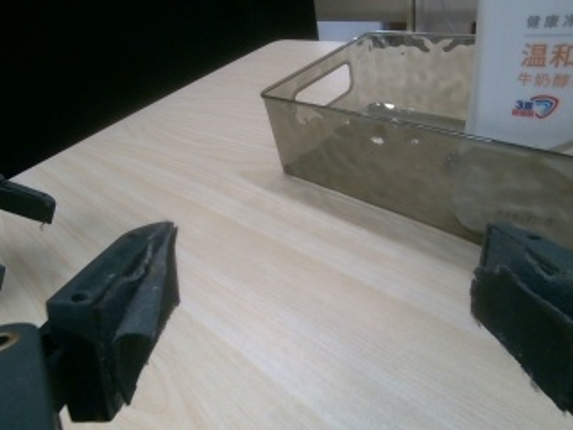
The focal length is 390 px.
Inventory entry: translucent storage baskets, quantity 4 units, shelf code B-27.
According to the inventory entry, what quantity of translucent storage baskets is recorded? The recorded quantity is 4 units.
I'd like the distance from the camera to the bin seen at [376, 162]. 10.4 in
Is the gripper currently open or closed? The gripper is open.
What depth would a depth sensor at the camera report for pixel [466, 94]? 14.0 in
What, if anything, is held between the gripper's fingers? Nothing is held between the gripper's fingers.
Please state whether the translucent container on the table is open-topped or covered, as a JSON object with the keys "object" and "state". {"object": "translucent container", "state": "open-topped"}
